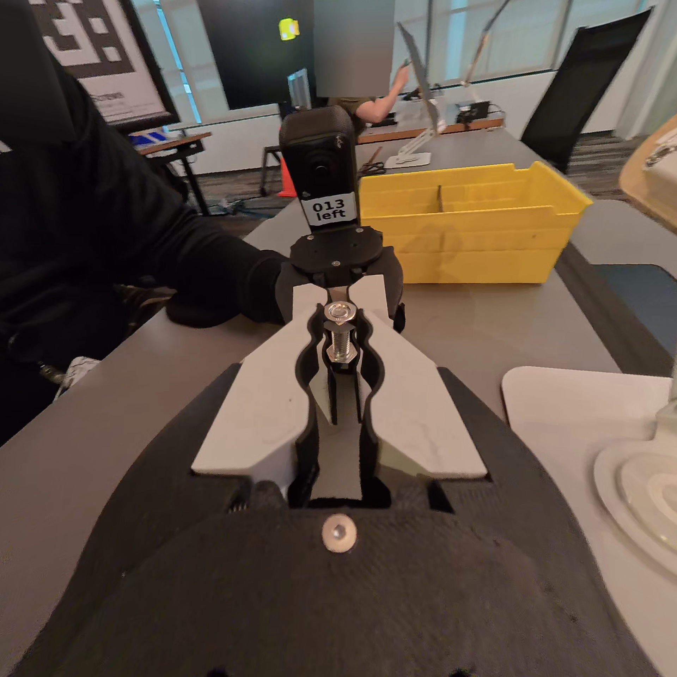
Q: which one closer to camera, the spot at pixel (505, 504) or the spot at pixel (641, 410)? Tell me briefly.
A: The spot at pixel (505, 504).
Q: Of the spot at pixel (76, 463) and the spot at pixel (146, 98), which sits deeper in the scene? Answer in a sentence.
A: The spot at pixel (146, 98) is farther.
Q: What distance is the spot at pixel (204, 249) from the camera at? Give it in inches. Tell me briefly.
A: 15.0 inches.
Q: The spot at pixel (16, 440) is how far from the camera? Give it in inches. Tell me briefly.
A: 11.2 inches or so.
Q: Tell me the distance from the camera to the spot at pixel (243, 67). Give it in inches. Tell me briefly.
A: 121.9 inches, roughly.
